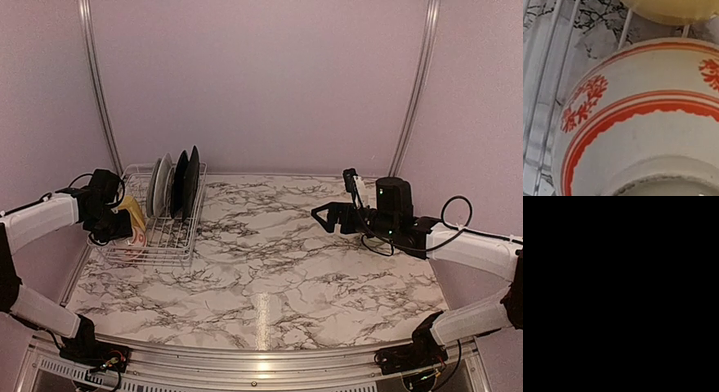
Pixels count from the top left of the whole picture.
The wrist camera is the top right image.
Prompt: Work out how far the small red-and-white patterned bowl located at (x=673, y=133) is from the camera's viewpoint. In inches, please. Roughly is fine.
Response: 4

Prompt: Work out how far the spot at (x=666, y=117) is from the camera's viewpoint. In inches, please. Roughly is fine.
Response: 4

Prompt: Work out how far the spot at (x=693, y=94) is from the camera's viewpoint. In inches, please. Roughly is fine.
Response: 4

